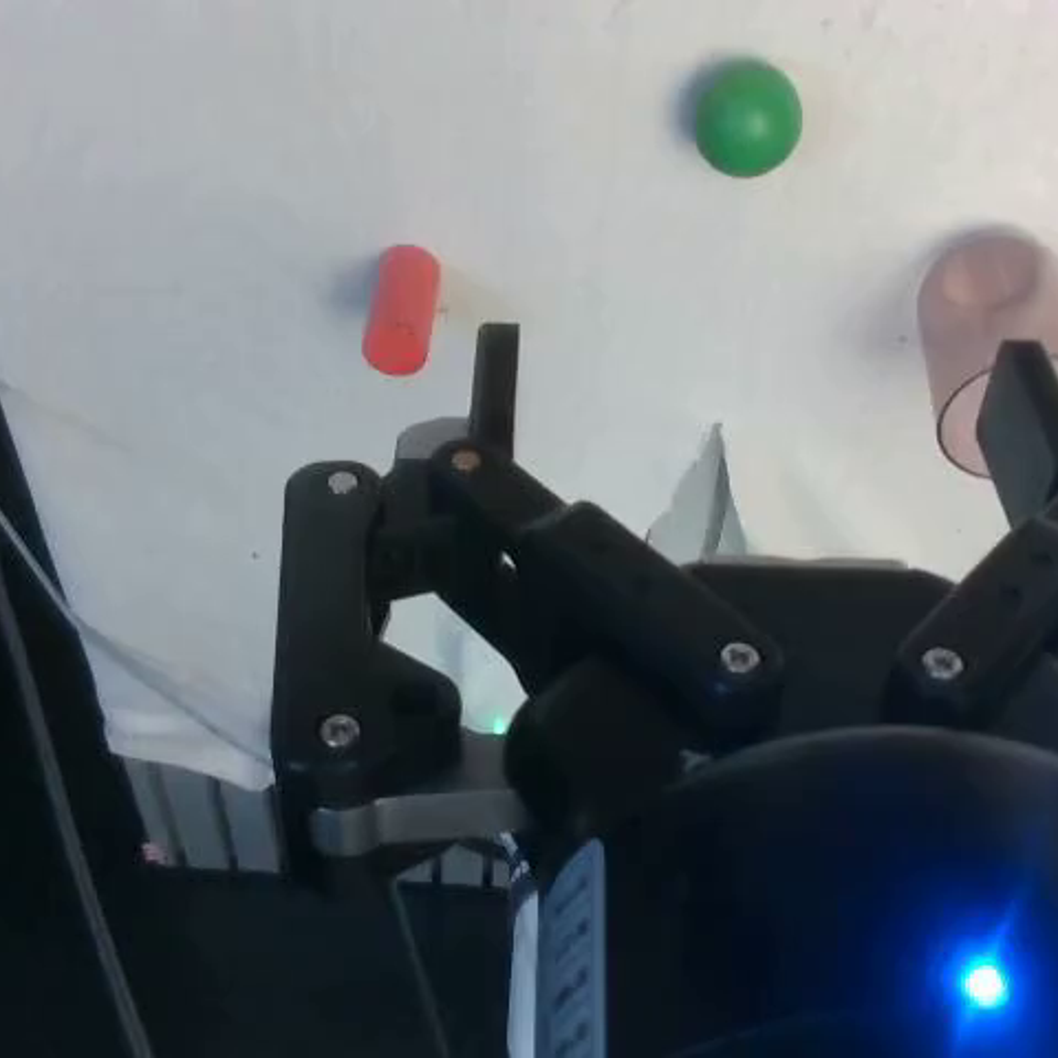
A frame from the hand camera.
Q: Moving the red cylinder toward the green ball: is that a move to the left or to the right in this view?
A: right
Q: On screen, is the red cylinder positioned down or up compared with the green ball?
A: down
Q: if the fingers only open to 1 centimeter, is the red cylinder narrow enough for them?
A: no
